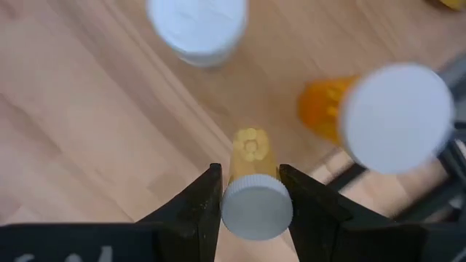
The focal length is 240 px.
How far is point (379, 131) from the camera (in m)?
0.093
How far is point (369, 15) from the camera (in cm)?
14.7
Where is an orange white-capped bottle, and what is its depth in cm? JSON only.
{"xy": [397, 116], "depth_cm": 9.2}
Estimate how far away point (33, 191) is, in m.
0.306
